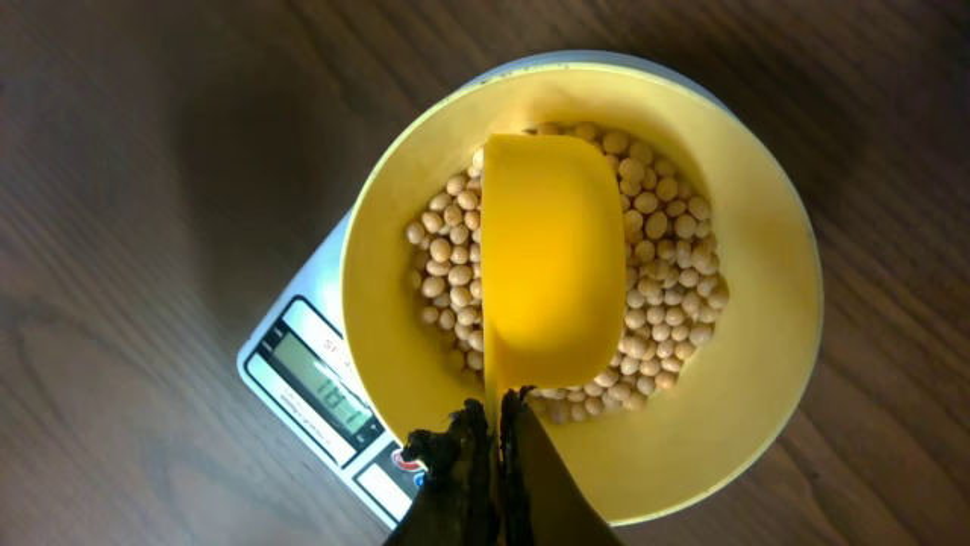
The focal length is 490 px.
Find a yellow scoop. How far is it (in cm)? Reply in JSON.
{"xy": [553, 263], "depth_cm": 10.3}
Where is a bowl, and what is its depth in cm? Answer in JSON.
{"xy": [655, 455], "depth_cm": 14.0}
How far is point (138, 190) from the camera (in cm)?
23.8
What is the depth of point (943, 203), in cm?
17.4
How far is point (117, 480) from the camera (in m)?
0.277
